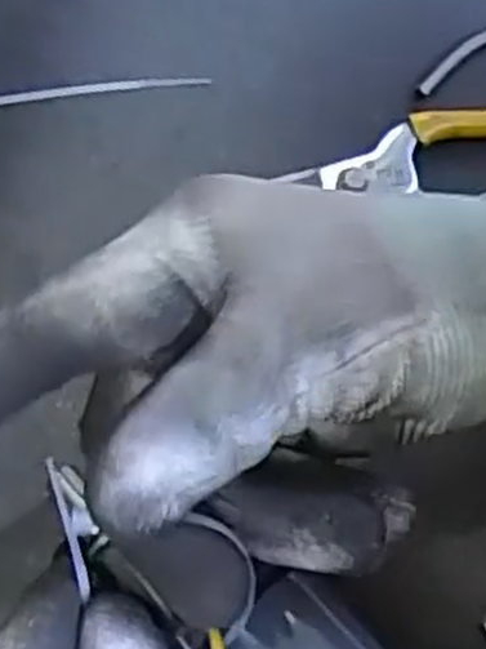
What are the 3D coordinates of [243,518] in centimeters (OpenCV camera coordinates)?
(0.0, 4.4, 23.1)

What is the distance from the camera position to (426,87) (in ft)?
1.256

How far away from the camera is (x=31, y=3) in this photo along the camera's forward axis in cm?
39.5

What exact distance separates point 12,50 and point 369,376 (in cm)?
24.0

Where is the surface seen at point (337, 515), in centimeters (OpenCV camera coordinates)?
(2.0, 4.1, 22.2)

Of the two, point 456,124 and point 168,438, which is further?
point 456,124

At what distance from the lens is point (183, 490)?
0.711ft

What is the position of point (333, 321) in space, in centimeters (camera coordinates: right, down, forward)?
(1.9, -0.1, 21.2)

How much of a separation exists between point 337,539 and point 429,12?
0.250 meters

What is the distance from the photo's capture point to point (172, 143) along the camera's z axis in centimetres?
37.3

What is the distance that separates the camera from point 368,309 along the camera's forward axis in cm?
21.5

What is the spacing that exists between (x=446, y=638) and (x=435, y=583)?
0.055 feet

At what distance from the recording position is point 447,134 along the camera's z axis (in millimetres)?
375

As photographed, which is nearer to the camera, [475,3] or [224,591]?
[224,591]

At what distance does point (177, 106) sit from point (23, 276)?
0.288 ft

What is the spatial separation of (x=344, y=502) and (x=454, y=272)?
2.19 inches

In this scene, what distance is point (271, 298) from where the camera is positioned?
0.217m

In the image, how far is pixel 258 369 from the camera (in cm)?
21.4

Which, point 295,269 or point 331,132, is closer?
point 295,269

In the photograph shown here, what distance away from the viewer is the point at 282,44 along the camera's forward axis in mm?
390

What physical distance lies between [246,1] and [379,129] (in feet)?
0.240
